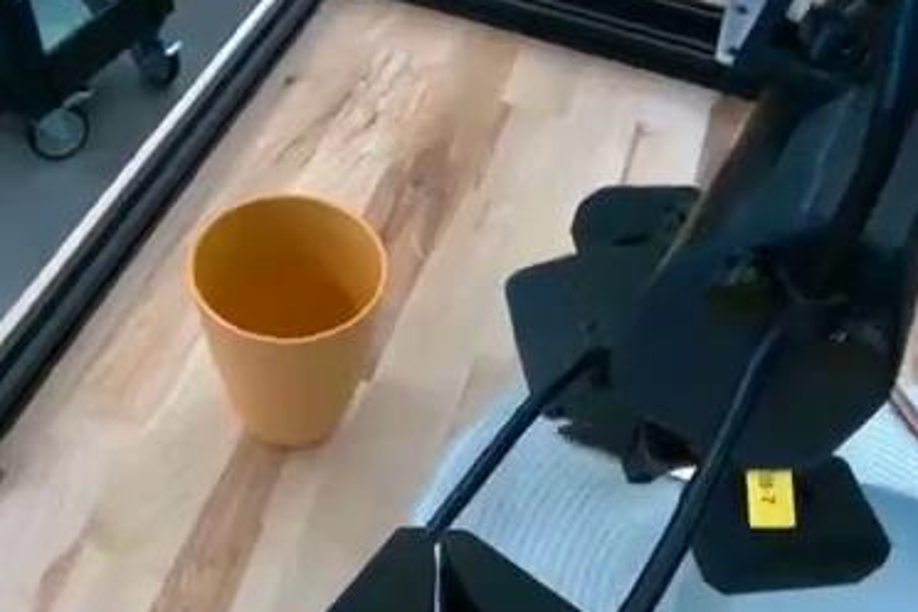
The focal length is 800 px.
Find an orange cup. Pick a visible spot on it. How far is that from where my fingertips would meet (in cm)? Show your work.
Where the fingertips would meet: at (436, 561), depth ≈ 11.0 cm
Orange cup: at (287, 255), depth ≈ 35.0 cm
Forward = object depth − fingertip depth = 35.0 − 11.0 = 24.0 cm
Right of the fingertips ≈ -4.3 cm
Down from the fingertips ≈ -9.2 cm
Distance = √(forward² + right² + down²) = √(24.0² + (-4.3)² + (-9.2)²) = 26.1 cm
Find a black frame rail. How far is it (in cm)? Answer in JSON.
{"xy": [598, 16], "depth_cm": 57.8}
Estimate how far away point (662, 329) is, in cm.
19.4
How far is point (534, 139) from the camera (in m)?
0.523
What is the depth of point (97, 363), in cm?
40.9
